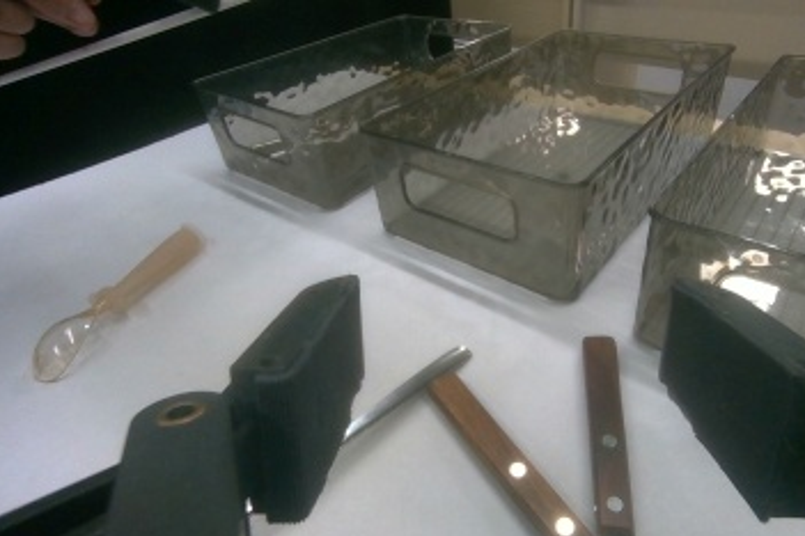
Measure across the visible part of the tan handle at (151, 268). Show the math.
Actual size ≈ 7.7 cm
Edges: (102, 307), (198, 233)
Apparent size = √((198 - 102)² + (307 - 233)²) = 121 px
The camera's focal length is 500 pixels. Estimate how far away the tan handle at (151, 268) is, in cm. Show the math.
Depth = focal length · actual size / apparent size = 500 · 7.7 / 121 = 31.8 cm
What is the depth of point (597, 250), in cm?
28.5
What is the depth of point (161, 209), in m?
0.40
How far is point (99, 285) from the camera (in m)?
0.33
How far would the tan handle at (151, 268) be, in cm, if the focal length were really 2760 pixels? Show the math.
Depth = focal length · actual size / apparent size = 2760 · 7.7 / 121 = 175.6 cm
